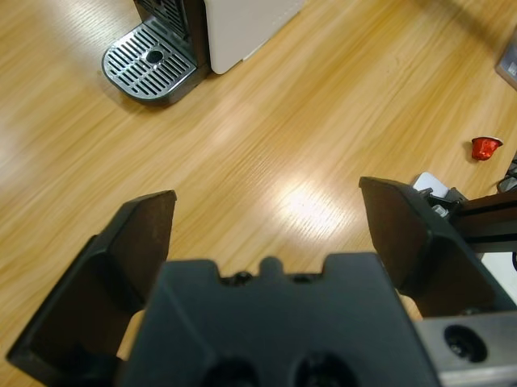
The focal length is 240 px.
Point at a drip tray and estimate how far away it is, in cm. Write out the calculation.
Pixel: (142, 64)
Opposite edges: (116, 42), (173, 90)
Apparent size = sqrt((173 - 116)**2 + (90 - 42)**2) = 75 px
Actual size ~ 8.4 cm
Distance = focal length * actual size / apparent size = 240 * 8.4 / 75 = 26.9 cm
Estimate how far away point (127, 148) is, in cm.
26.5
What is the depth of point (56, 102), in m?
0.262
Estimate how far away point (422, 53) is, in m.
0.362
